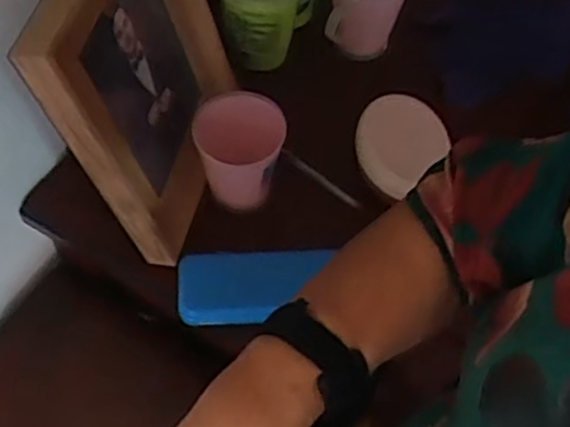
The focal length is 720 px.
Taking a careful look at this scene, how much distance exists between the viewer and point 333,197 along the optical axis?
2.727ft

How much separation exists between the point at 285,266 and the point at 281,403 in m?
0.32

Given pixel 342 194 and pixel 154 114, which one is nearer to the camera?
pixel 154 114

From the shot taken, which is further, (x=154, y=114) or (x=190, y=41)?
(x=190, y=41)

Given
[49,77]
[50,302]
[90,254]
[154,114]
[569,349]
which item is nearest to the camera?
[569,349]

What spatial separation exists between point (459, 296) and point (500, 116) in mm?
703

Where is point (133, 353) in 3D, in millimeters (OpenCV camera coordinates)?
(-217, 200, 1010)

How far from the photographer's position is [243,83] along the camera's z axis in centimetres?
95.1

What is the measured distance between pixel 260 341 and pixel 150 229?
0.954ft

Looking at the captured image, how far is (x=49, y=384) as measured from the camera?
0.94m

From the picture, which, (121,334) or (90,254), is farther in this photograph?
(121,334)

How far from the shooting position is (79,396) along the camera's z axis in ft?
3.18

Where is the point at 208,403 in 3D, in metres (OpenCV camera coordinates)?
(-0.044, 0.110, 0.411)

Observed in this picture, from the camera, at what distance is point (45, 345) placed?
928 millimetres

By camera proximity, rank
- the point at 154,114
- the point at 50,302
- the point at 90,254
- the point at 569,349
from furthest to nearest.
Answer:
the point at 50,302, the point at 90,254, the point at 154,114, the point at 569,349

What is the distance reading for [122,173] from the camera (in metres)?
0.64

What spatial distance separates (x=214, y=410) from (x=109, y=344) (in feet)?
2.03

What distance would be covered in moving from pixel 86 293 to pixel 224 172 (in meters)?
0.33

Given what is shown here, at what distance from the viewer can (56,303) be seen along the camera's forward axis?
36.15 inches

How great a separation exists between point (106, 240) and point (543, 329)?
0.56 meters

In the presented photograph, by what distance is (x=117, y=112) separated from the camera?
77.7 cm

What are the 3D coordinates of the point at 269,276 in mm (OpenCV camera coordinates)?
(-17, 62, 711)

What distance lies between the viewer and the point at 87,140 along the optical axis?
0.59 metres
